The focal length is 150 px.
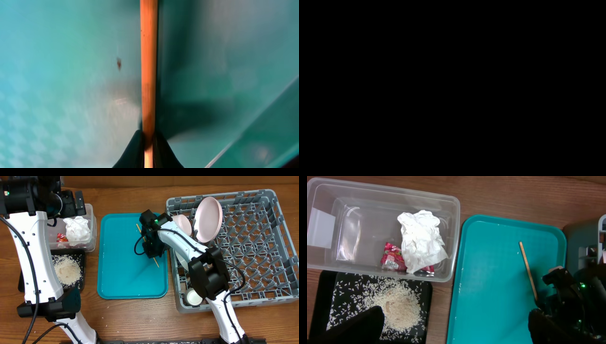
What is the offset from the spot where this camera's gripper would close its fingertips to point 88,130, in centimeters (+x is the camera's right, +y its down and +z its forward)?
(-4.1, -0.2, 1.0)

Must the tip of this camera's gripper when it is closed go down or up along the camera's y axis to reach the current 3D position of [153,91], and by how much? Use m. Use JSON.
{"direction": "up", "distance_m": 0.031}

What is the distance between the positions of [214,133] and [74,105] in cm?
8.9

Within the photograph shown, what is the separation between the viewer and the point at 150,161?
0.09m

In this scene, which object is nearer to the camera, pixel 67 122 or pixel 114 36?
pixel 114 36

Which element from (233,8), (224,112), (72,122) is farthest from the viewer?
(72,122)

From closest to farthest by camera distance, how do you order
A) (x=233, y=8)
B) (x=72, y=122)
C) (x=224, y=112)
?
1. (x=233, y=8)
2. (x=224, y=112)
3. (x=72, y=122)

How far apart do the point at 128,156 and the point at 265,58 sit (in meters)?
0.07

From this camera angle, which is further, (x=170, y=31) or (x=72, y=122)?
(x=72, y=122)

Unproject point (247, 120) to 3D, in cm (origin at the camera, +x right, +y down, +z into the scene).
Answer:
(5.4, 2.0, 8.2)

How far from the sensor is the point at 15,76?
0.10 metres

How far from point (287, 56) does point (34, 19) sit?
0.12m

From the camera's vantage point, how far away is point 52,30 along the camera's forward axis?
79mm

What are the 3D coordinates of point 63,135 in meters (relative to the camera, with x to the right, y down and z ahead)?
(-0.062, 0.038, 0.110)

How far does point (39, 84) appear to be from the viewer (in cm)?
9.6

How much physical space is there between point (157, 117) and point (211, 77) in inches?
1.45

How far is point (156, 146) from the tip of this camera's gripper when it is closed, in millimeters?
20

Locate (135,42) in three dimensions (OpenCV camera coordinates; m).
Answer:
(-0.006, -0.020, 0.073)

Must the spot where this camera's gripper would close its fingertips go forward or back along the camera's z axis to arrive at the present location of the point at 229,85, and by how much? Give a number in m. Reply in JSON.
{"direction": "back", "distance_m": 0.019}

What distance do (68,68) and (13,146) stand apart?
0.325 feet

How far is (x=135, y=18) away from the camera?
6.9cm

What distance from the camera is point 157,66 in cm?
7.7

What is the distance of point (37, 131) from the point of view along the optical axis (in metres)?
0.11

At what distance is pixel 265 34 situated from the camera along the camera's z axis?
0.211 ft

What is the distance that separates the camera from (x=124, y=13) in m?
0.07

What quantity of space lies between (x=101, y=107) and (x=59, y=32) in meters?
0.05
